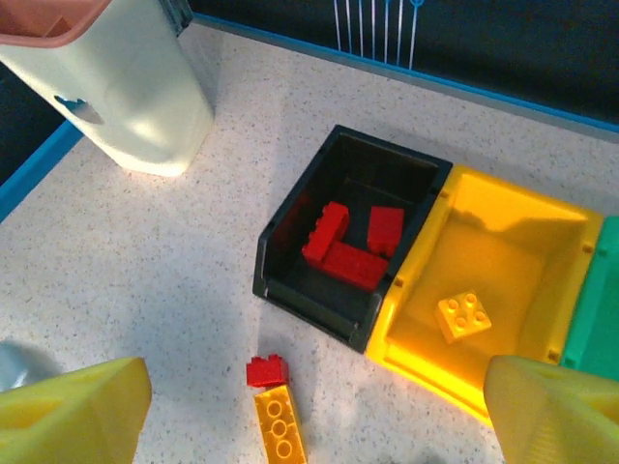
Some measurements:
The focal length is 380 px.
Q1. If a push sent the yellow brick at (462, 318) sliding away from the red lego at (265, 372), which direction would it head from the camera's viewpoint, right or left?
A1. right

Q2. To tow the yellow brick at (462, 318) over to the red lego at (265, 372), which way should the robot drag it, right or left?
A2. left

